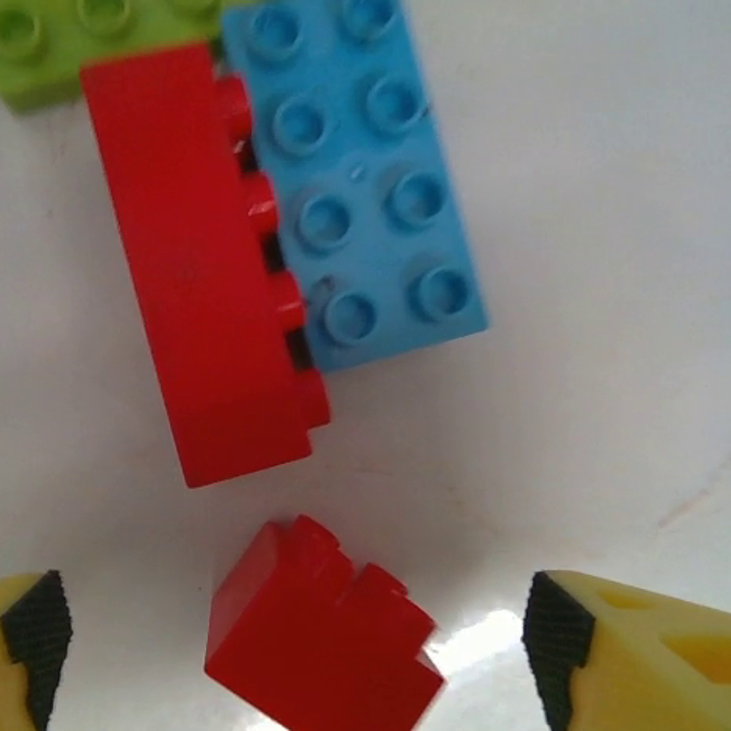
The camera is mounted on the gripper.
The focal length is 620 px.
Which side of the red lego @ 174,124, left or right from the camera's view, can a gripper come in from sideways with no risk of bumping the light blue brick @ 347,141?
left
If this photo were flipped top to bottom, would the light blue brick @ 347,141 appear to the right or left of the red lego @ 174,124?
right
